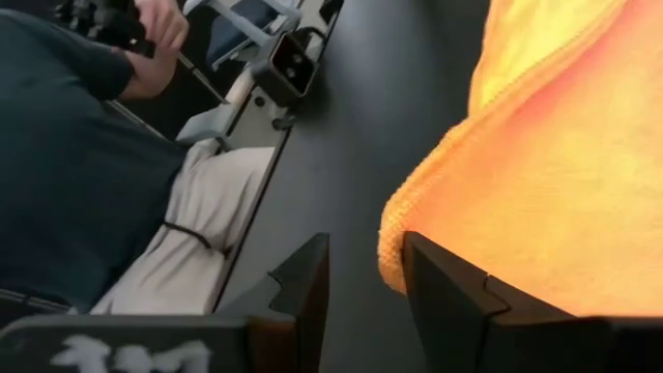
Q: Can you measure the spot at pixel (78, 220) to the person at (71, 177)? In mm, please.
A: It's about 85 mm.
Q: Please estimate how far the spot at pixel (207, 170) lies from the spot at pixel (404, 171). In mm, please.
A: Around 684 mm, point to point.
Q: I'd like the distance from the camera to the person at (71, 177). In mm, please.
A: Maybe 628 mm.
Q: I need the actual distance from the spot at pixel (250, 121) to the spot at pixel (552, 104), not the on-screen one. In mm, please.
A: ~2141 mm
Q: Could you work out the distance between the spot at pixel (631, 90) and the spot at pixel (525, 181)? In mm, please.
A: The distance is about 59 mm.
